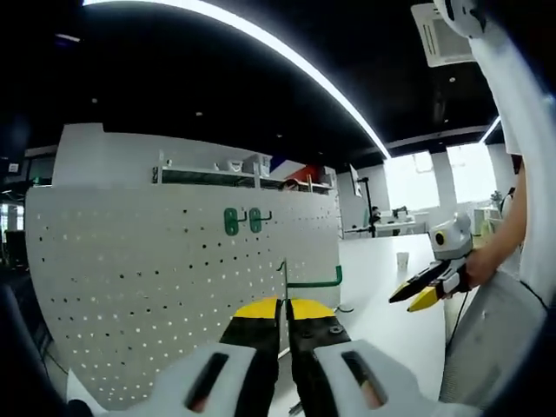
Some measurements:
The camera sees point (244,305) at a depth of 0.28 meters.
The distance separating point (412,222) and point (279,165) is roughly 3.18 meters.
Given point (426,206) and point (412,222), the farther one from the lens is point (426,206).
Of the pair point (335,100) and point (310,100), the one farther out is point (310,100).
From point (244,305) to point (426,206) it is 5.68 meters.
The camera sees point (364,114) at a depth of 2.92 meters.
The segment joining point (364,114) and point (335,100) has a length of 1.22 meters.
